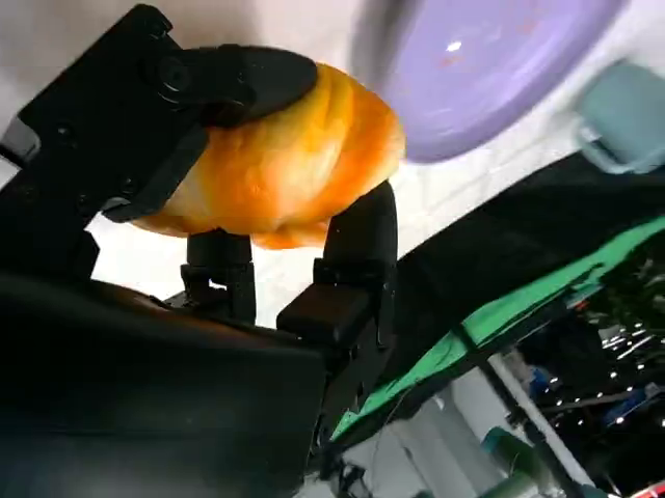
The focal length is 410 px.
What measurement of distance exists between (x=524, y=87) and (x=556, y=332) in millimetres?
2782

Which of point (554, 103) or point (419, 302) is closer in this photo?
point (554, 103)

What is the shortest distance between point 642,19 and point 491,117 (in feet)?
0.58

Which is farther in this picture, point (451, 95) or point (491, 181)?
point (491, 181)

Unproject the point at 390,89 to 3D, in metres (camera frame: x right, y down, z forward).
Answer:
(0.031, -0.090, 0.222)

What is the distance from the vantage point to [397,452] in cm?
169.0

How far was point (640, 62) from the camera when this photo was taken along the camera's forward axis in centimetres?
42.4

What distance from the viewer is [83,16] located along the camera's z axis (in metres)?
0.14

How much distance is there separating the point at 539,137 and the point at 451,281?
0.39 meters

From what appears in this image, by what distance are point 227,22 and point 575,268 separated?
81.9 centimetres

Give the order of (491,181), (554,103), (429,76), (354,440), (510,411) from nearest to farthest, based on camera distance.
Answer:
(429,76)
(554,103)
(491,181)
(510,411)
(354,440)

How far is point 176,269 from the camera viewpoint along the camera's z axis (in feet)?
0.93

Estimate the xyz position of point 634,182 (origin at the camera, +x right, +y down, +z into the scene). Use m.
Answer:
(0.591, -0.139, 0.790)

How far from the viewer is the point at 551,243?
77.4 cm

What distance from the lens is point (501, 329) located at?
0.94m

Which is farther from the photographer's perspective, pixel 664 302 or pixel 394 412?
pixel 664 302

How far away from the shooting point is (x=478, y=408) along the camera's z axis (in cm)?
143.3

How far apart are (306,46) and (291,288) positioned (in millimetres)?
260

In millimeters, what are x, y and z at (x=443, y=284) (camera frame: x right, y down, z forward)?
(212, 62, 784)

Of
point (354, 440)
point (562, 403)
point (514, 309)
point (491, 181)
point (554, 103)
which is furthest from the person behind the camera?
point (562, 403)

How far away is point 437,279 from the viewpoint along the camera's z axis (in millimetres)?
791

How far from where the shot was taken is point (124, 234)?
9.10 inches
